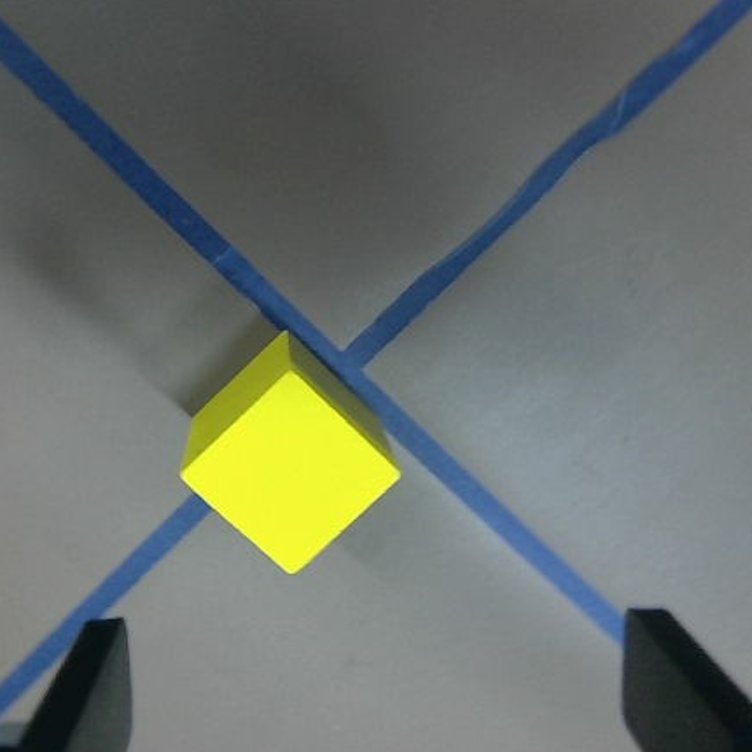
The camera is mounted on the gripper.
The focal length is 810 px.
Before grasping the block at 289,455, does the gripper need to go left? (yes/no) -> yes
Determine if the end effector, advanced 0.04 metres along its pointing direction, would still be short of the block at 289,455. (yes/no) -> yes
